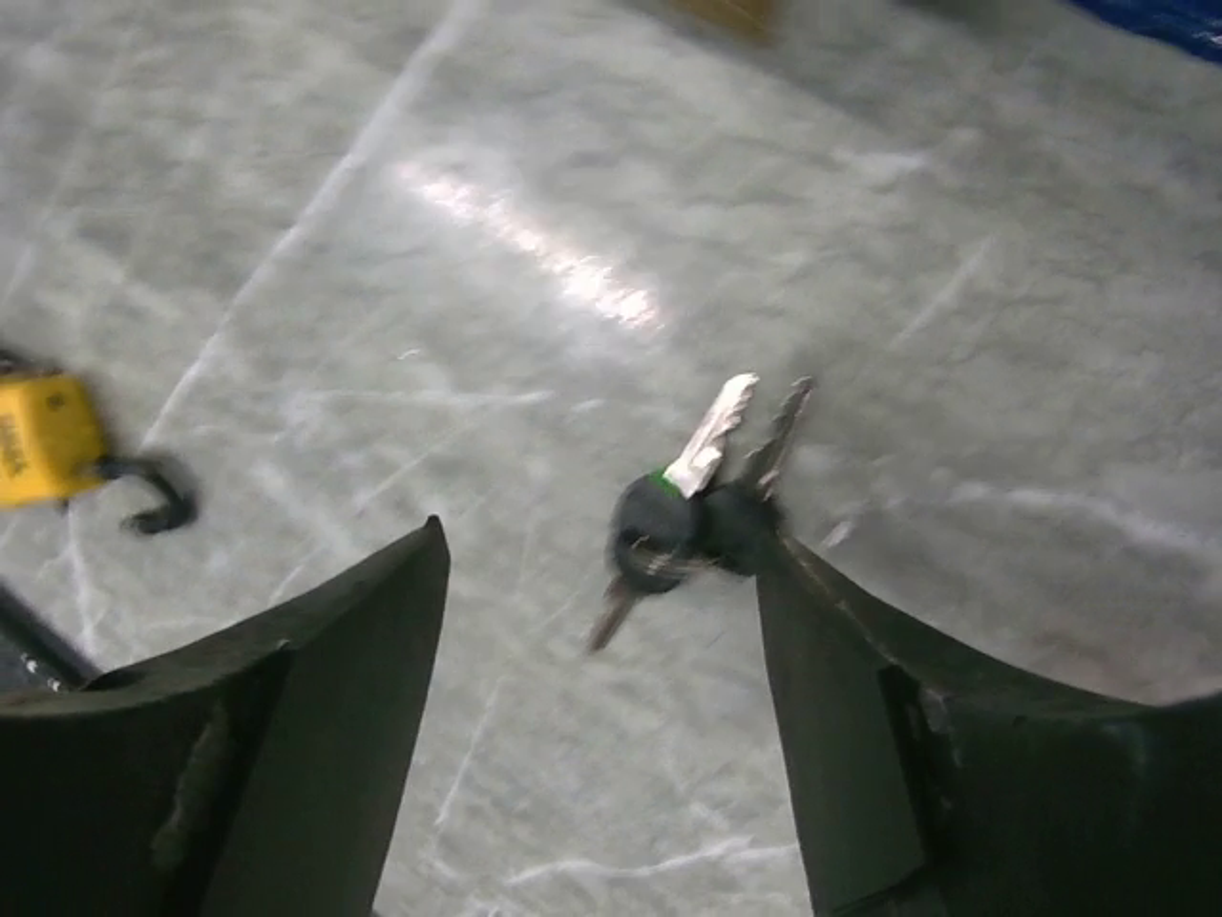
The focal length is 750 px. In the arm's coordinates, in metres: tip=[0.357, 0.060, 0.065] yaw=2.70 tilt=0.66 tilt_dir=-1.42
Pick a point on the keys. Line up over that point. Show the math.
Keys: at (690, 511)
Where the gripper would land: (676, 473)
Offset right in the image ≈ 0.005 m
Offset up in the image ≈ -0.008 m
Image right, in the arm's axes = (cos(yaw), sin(yaw)) = (cos(2.70), sin(2.70)) = (-0.904, 0.427)
Image up, in the arm's axes = (-sin(yaw), cos(yaw)) = (-0.427, -0.904)
Move = offset right × image right + offset up × image up = 0.005 × (-0.904, 0.427) + (-0.008) × (-0.427, -0.904) = (-0.001, 0.009) m
New position = tip + move = (0.357, 0.060) + (-0.001, 0.009) = (0.356, 0.069) m
Distance to move = √((-0.001)² + 0.009²) = 0.009 m
Lined up to begin with (within 0.02 m)? 0.009 < 0.02, so yes
